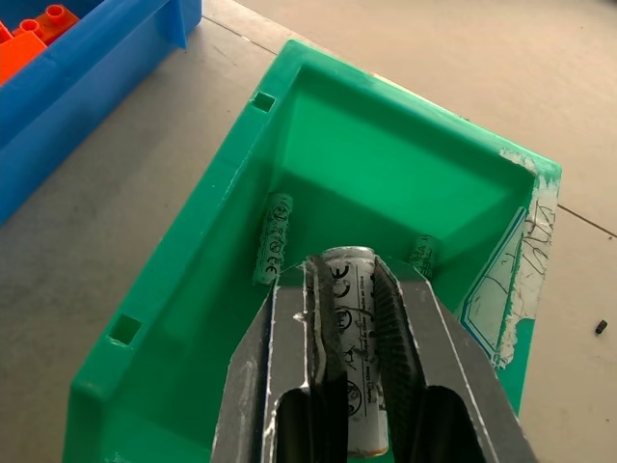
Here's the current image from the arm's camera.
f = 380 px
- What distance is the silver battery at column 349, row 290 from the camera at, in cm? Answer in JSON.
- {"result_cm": 9.2}
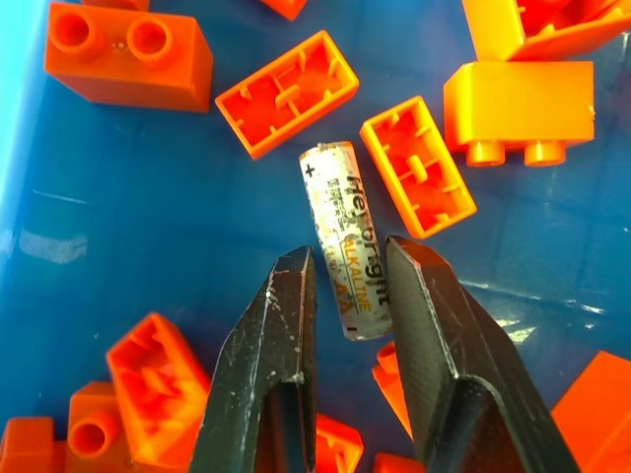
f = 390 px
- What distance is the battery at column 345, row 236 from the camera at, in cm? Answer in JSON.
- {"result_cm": 9.8}
